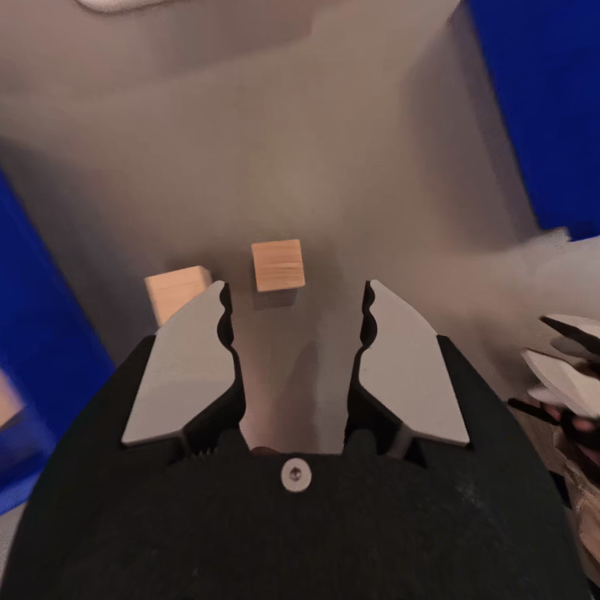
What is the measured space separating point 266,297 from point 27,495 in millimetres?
210

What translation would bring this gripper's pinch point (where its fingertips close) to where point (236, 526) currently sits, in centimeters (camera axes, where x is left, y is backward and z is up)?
(1.0, 10.1, -4.8)

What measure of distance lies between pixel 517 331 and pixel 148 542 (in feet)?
1.18

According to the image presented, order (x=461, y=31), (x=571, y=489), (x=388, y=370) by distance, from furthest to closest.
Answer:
(x=571, y=489) → (x=461, y=31) → (x=388, y=370)

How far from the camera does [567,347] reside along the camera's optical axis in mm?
233

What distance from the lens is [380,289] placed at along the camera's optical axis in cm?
11.5

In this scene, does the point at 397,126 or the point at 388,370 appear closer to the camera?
the point at 388,370

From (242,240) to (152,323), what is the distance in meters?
0.11

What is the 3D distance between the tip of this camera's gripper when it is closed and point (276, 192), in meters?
0.14

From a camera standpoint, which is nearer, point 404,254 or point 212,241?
point 212,241

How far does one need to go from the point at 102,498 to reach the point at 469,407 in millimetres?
85

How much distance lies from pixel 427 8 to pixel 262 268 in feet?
1.07

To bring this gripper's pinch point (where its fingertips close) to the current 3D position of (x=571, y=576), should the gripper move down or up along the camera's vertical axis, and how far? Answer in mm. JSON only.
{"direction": "down", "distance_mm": 54}

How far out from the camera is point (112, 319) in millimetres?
219

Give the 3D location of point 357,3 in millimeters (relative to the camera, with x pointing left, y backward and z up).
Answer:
(-57, -250, 294)

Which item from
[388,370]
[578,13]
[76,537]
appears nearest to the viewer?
[76,537]

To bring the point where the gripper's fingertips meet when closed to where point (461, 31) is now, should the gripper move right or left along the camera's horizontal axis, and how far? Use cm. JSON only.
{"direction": "right", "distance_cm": 17.2}

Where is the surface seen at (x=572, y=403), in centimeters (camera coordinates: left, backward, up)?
(-20.2, -18.7, -7.7)

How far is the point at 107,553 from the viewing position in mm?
40

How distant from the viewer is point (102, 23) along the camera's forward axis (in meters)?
0.22

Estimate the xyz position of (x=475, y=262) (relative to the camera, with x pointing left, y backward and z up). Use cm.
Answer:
(-19.0, -27.2, 4.0)

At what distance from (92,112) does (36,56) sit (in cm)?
5.9

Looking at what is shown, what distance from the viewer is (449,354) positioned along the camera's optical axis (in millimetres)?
81

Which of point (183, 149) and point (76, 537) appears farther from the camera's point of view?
point (183, 149)

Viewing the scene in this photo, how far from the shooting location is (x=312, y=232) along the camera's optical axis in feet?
0.81

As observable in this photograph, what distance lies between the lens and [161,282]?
190 mm

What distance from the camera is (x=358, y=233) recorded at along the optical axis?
0.25 meters
